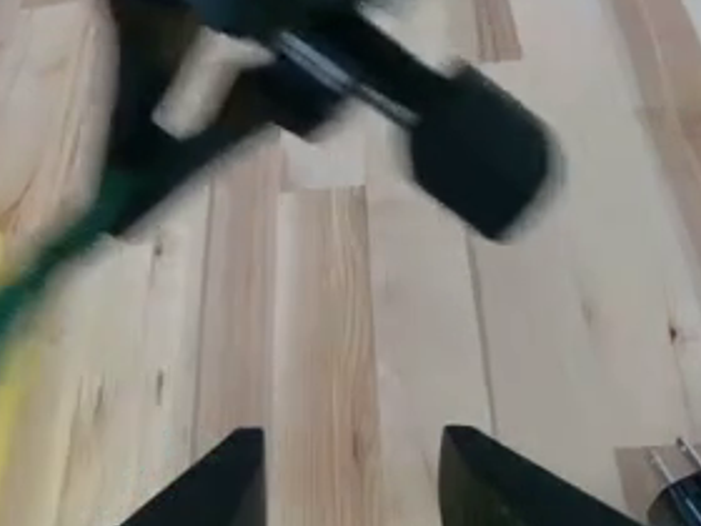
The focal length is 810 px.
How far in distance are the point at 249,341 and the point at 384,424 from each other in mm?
73

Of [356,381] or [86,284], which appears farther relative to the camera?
[86,284]

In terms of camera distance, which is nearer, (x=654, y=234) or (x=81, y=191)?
(x=654, y=234)

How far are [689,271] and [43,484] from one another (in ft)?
0.95

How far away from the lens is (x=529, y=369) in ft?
1.11

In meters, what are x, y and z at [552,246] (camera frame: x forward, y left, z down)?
(0.376, -0.090, -0.007)

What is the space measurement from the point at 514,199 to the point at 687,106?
0.865 ft

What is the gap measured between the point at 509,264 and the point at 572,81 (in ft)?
0.41

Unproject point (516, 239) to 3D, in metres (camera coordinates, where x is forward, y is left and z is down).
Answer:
(0.380, -0.075, -0.010)

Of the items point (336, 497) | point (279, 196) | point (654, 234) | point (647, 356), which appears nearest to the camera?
point (336, 497)

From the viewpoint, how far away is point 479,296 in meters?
0.36

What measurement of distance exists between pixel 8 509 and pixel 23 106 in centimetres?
25.5

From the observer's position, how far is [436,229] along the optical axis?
1.275 feet

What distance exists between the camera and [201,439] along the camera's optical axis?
0.33 meters

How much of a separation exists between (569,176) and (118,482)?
9.86 inches

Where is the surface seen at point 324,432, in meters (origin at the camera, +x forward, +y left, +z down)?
(0.327, 0.011, 0.069)

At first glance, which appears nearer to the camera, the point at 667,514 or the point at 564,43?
the point at 667,514

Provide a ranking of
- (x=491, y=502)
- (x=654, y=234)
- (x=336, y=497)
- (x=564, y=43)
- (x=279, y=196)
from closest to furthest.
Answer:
(x=491, y=502), (x=336, y=497), (x=654, y=234), (x=279, y=196), (x=564, y=43)

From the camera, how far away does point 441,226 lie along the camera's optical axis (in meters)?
0.39

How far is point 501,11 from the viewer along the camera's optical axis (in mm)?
481

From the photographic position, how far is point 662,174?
39.6 centimetres

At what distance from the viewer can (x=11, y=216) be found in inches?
16.46

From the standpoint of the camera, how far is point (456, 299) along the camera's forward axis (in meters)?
0.36
